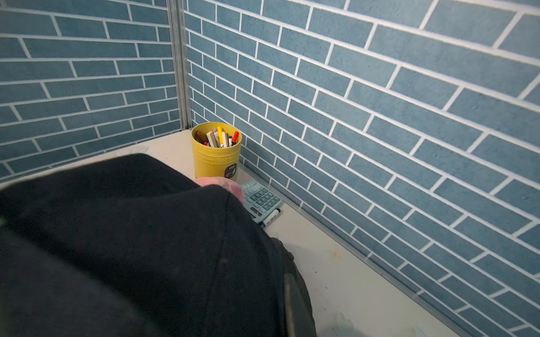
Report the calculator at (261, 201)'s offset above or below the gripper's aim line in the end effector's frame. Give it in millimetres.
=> It's 206 mm down in the gripper's frame.
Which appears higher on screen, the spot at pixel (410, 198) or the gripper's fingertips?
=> In the picture, the spot at pixel (410, 198) appears higher than the gripper's fingertips.
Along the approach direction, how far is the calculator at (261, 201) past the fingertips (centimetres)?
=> Something like 37 cm.
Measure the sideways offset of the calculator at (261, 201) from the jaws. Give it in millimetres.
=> That's 33 mm to the left.
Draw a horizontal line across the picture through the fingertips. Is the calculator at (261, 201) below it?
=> No.
